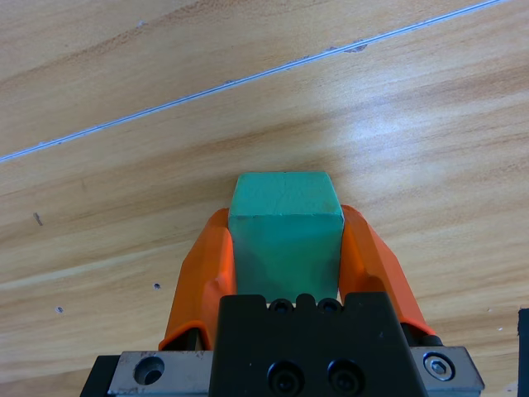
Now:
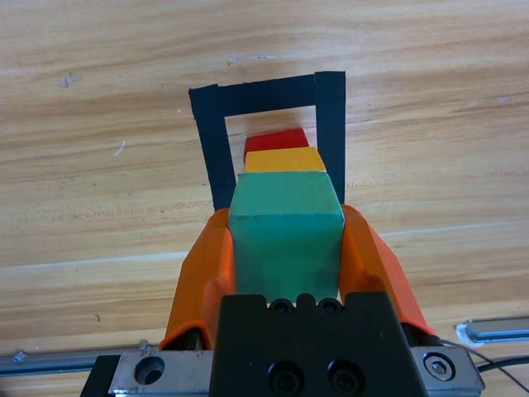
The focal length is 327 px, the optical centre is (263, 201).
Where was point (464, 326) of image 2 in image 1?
out of view
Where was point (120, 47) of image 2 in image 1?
[445, 280]
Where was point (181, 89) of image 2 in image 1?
[510, 309]
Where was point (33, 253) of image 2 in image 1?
out of view
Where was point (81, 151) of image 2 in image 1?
hidden
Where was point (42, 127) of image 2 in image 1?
hidden
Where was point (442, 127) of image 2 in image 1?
out of view
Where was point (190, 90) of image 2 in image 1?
[522, 309]
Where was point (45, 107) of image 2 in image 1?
hidden
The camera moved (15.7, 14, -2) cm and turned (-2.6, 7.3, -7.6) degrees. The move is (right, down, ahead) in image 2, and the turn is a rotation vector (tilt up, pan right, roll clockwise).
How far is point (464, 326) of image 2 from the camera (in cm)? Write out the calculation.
Match in image 1: out of view, so can't triangulate
Estimated depth ≈ 31.7 cm
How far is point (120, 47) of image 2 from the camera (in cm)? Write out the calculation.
Match in image 1: (445, 280)
Lens distortion: small
With the camera's turn undone = (445, 280) rotated by (2.6, -7.3, 7.6) degrees = (382, 280)
Shift in x = 382 - 120 = 262 px
Pixels from centre = 382 - 263 = 119 px
Depth = (focal length * move right - pixels from centre * move ahead) / shift = (327 * 15.7 - 119 * (-2)) / 262 = (5133.9 - (-238)) / 262 = 5371.9 / 262 = 20.5 cm
